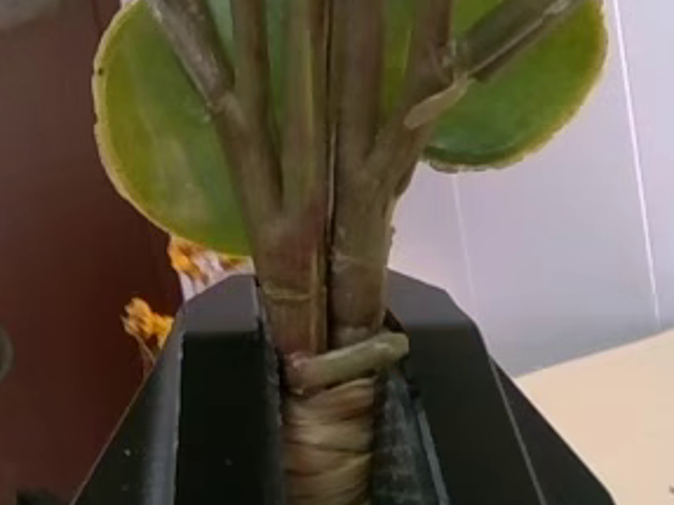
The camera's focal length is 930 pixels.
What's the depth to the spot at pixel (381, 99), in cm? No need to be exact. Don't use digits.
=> Seven centimetres
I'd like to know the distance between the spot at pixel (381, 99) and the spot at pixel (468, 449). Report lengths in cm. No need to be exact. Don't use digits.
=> Three centimetres
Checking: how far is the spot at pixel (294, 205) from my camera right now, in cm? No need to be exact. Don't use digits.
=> Seven centimetres
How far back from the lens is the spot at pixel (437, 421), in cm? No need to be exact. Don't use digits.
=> Seven centimetres
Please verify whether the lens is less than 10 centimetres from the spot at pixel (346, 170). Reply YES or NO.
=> YES
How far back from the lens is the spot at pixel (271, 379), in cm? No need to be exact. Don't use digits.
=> Seven centimetres
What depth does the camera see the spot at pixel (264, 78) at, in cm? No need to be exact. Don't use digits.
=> Seven centimetres
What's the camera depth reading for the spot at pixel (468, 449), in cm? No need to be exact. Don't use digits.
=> Seven centimetres
